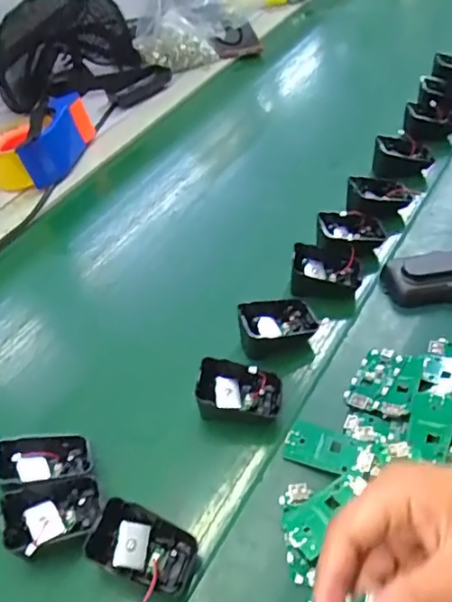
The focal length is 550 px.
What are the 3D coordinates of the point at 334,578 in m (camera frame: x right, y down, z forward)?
(0.049, 0.125, 0.254)

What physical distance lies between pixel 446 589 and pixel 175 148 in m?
0.870

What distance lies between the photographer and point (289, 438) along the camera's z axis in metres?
0.428

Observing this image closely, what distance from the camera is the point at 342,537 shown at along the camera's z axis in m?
0.262

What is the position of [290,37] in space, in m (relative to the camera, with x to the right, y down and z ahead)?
(0.130, -0.534, 1.100)

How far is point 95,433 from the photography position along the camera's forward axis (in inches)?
30.72

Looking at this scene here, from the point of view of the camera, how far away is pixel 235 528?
388 millimetres

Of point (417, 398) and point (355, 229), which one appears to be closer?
point (417, 398)

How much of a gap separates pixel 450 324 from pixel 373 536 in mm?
301

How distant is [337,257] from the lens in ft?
1.784

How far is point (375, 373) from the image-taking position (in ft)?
1.512

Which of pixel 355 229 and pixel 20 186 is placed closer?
pixel 355 229

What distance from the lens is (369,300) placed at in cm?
53.6

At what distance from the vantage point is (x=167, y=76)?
2.913 ft

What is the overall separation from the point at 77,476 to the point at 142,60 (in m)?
0.756

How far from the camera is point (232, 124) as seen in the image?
1.027 meters

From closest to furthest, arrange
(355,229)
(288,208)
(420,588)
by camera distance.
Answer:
(420,588)
(355,229)
(288,208)

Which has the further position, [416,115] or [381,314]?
[416,115]

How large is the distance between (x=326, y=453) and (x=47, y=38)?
82.9 cm

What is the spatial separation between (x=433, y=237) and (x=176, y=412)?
42.2 centimetres

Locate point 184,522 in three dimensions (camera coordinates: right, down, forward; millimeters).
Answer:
(-60, 320, 807)

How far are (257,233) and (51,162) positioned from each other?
28.6 centimetres

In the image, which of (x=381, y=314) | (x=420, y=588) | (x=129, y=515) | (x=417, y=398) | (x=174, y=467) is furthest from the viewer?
(x=174, y=467)
